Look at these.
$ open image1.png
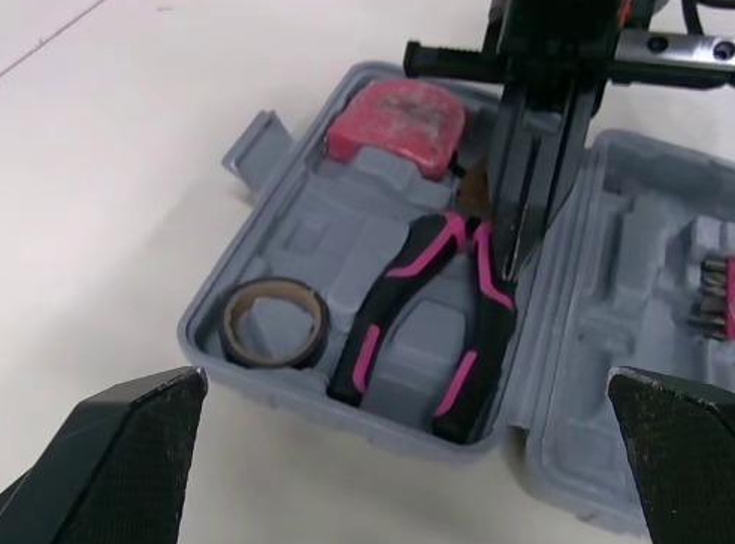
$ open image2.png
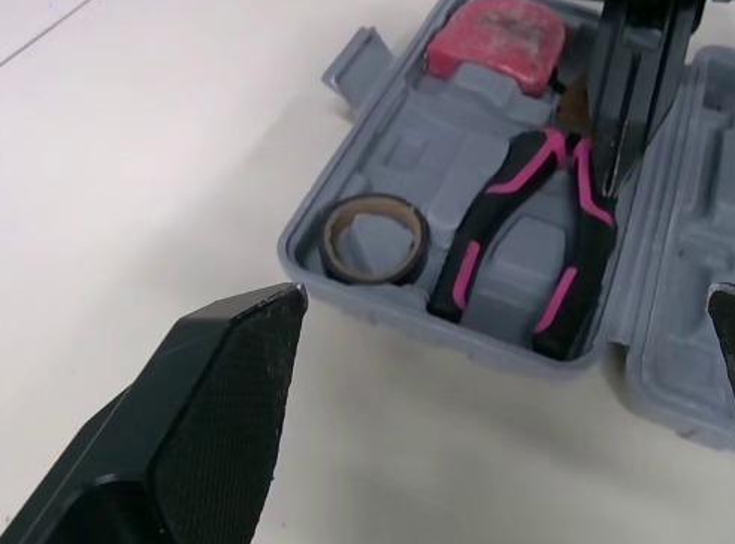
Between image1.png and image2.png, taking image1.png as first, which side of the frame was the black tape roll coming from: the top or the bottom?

the bottom

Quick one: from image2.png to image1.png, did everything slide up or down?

down

